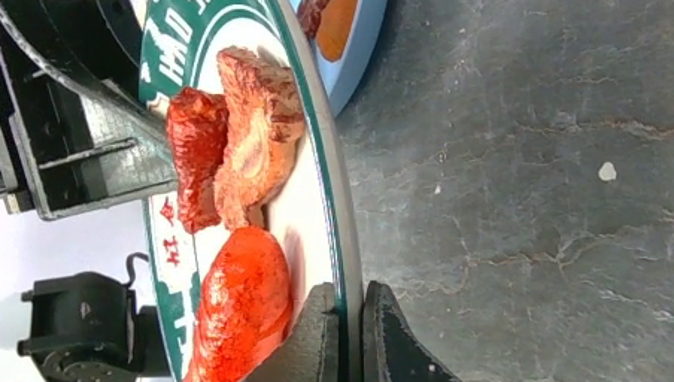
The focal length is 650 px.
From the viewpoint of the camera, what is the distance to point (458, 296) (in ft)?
0.907

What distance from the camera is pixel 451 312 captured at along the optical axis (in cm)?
28.0

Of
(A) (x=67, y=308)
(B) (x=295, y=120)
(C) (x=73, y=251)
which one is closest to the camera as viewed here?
(B) (x=295, y=120)

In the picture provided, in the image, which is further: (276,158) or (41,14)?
(41,14)

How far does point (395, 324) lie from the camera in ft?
0.370

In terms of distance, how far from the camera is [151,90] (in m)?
0.267

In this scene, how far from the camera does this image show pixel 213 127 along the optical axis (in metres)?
0.212

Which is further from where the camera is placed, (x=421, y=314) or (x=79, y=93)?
(x=421, y=314)

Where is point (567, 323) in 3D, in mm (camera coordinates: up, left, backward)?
(-46, -81, -219)

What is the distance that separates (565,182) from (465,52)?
0.091 m

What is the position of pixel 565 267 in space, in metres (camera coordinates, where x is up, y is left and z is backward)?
(-0.027, -0.081, -0.223)

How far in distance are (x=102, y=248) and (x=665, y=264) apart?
29.57 inches

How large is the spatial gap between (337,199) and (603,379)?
0.131m

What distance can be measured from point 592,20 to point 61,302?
0.447m

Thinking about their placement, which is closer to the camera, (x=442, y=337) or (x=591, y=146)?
(x=591, y=146)

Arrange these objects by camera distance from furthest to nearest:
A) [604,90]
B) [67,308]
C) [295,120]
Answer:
1. [67,308]
2. [604,90]
3. [295,120]

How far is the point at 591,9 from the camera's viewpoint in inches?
8.93

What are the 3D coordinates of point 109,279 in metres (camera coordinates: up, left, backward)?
(-0.075, 0.190, -0.542)

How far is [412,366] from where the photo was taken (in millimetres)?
92

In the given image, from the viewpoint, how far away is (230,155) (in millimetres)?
196

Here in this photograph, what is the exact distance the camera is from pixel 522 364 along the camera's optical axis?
0.237 m

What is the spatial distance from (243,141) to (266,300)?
4.6 cm

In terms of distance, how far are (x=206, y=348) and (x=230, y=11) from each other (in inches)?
4.00
